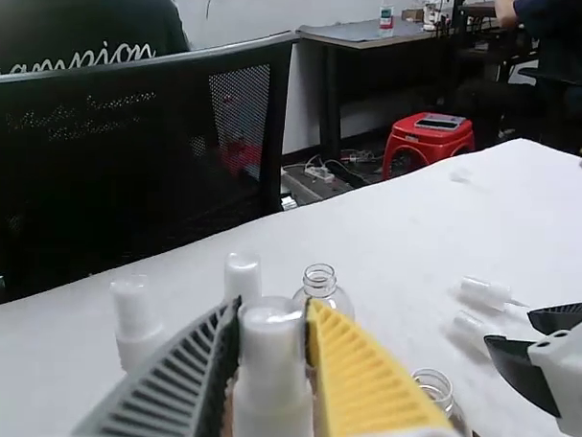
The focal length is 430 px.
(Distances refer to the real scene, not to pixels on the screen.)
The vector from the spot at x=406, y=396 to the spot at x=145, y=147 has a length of 23.8 inches.
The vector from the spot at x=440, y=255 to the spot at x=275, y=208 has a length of 15.0 inches.
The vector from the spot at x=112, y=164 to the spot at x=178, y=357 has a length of 22.9 inches.
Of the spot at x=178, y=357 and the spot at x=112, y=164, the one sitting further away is the spot at x=112, y=164.
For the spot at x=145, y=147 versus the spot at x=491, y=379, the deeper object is the spot at x=145, y=147.
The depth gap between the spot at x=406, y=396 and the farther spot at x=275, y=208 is 26.8 inches.
